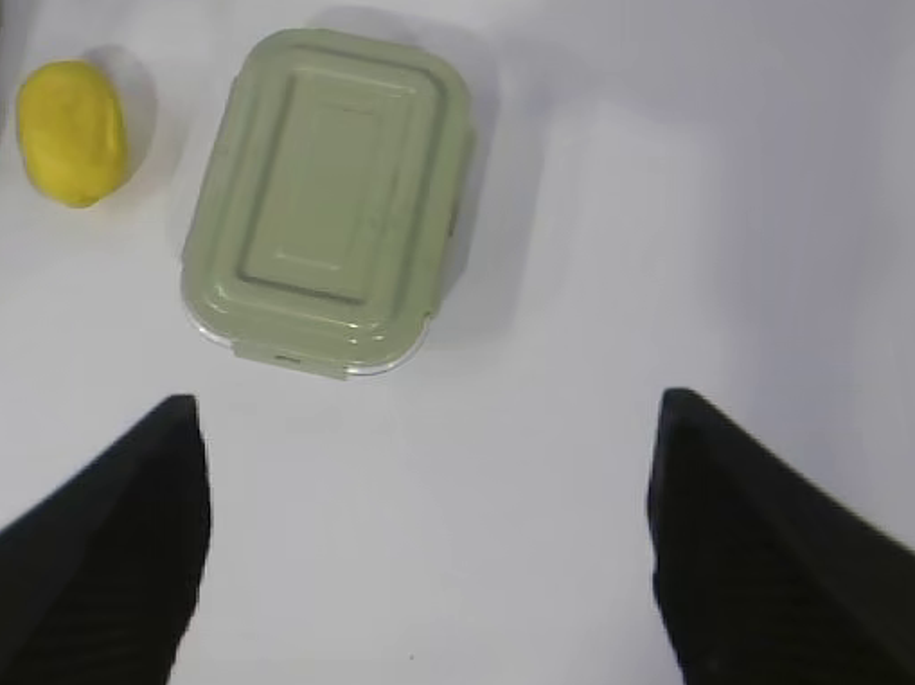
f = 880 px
Question: Before I go further, how long is the yellow lemon at pixel 72,128? (in centimeters) Just the number.
Answer: 6.6

